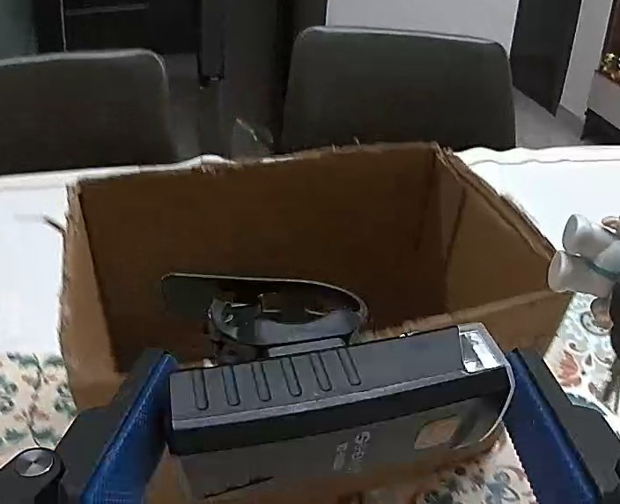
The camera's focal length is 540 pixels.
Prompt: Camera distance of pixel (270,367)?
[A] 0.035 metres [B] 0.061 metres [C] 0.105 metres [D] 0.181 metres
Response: [C]

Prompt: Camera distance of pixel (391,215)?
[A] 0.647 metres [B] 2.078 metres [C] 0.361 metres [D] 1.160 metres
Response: [C]

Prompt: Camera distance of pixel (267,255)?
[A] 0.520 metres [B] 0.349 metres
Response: [B]

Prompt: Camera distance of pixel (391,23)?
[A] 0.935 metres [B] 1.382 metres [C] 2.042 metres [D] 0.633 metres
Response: [B]

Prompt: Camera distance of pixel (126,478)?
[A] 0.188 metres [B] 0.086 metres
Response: [B]

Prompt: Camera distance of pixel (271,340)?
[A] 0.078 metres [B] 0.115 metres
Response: [B]

